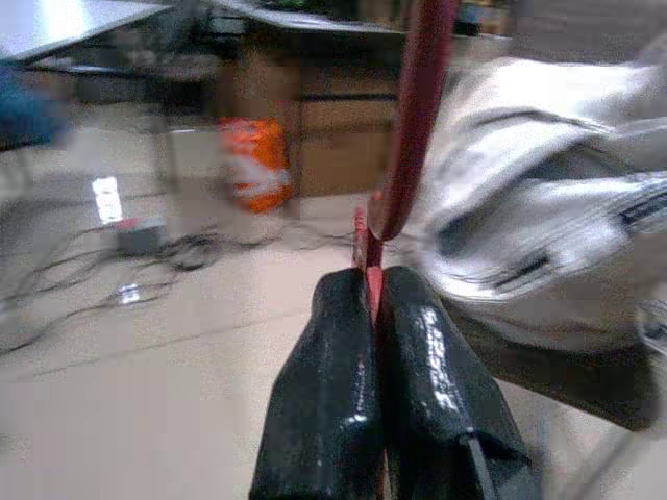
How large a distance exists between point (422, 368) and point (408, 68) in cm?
4.4

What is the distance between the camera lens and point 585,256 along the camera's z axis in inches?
11.74

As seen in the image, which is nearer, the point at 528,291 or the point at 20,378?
the point at 528,291

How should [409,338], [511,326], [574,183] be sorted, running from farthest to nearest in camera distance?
1. [511,326]
2. [574,183]
3. [409,338]

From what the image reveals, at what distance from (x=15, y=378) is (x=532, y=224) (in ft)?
3.556

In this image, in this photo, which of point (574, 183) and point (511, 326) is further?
point (511, 326)

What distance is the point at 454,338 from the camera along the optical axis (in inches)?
2.70

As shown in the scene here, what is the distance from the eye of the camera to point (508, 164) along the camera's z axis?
13.44 inches

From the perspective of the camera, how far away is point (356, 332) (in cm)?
6.8

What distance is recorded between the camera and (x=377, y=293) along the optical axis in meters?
0.087

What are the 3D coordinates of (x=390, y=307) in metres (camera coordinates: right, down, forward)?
(0.010, 0.011, 0.077)

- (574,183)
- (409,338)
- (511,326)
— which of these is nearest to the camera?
(409,338)

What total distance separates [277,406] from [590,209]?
1.017 feet

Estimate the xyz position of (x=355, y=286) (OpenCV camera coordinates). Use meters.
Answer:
(0.004, 0.007, 0.081)

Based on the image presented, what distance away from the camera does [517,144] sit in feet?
1.147

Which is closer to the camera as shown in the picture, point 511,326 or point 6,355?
point 511,326

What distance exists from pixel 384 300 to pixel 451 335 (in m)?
0.017

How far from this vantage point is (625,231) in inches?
11.49

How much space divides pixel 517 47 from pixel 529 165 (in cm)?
67.5

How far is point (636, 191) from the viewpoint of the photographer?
0.289 meters

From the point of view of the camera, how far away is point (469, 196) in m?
0.353

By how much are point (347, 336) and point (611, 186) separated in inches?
12.09

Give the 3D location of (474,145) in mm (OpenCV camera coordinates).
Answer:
(127, -95, 389)
